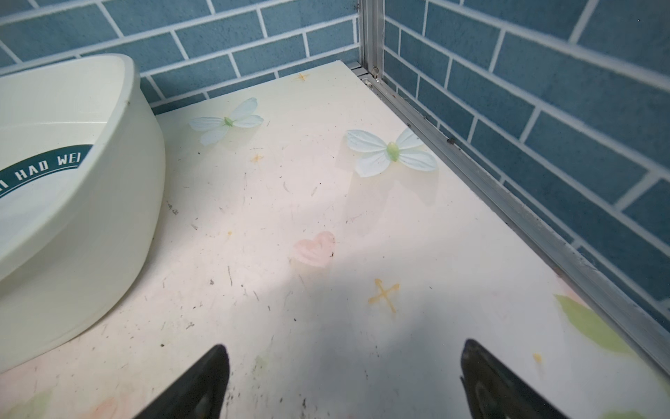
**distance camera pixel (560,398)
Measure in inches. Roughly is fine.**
Roughly 5 inches.

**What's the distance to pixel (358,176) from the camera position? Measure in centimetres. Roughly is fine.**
Roughly 25 centimetres.

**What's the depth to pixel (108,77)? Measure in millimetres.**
Roughly 288 millimetres.

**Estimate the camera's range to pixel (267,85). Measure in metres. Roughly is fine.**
Roughly 0.39 metres.

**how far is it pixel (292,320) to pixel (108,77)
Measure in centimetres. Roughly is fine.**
Roughly 36 centimetres.

